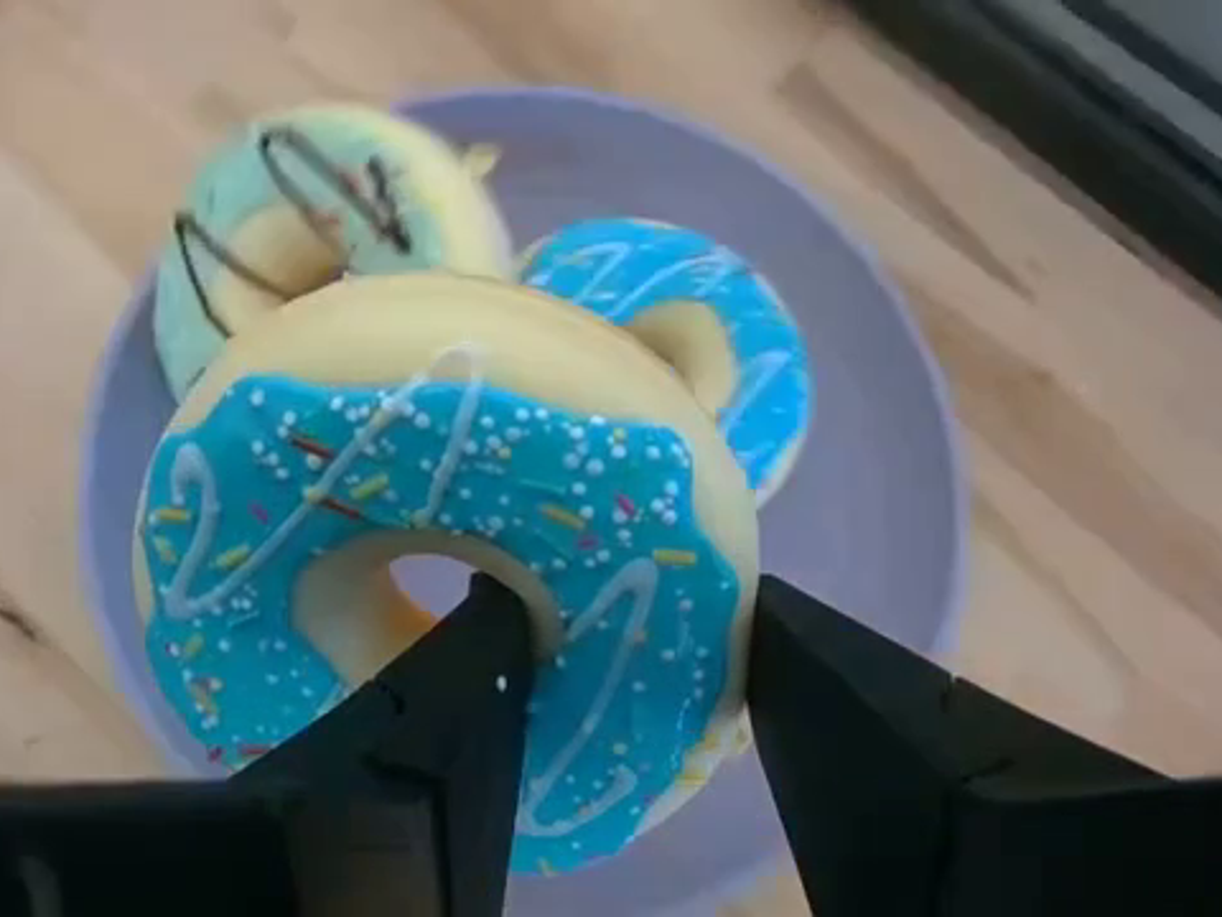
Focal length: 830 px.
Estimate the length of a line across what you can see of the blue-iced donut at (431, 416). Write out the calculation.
True size ≈ 7.1 cm
Opposite edges: (159, 448), (743, 660)
Apparent size = √((743 - 159)² + (660 - 448)²) = 621 px
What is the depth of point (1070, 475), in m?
0.23
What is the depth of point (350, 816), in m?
0.04
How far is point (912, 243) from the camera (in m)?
0.25
